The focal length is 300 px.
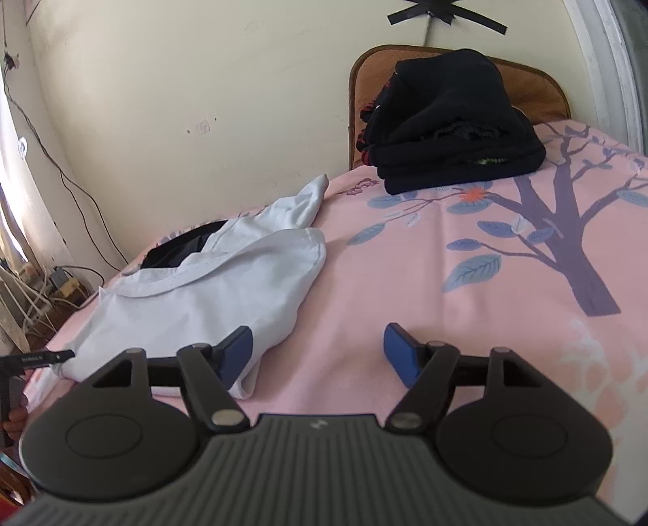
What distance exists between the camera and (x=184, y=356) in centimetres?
8.6

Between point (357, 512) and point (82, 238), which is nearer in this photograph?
point (357, 512)

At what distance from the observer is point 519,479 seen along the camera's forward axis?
0.109 ft

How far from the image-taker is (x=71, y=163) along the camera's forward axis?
0.651 m

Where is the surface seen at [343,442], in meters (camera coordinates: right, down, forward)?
(0.004, 0.033, 0.049)

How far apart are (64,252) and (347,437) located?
98.7cm

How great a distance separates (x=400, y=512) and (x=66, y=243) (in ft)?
3.228

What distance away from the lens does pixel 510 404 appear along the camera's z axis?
2.10 inches

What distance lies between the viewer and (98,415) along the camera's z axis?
4.5cm

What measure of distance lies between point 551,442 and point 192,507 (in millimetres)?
66

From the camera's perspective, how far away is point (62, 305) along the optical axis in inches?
24.79

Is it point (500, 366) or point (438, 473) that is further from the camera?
point (500, 366)

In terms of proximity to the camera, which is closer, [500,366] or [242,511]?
[242,511]

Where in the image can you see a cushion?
(538, 85)

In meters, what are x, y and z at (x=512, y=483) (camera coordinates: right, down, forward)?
(0.032, 0.037, 0.033)

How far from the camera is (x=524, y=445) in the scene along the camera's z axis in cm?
4.1

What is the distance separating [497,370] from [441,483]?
5.1 cm

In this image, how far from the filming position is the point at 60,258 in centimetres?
67.6
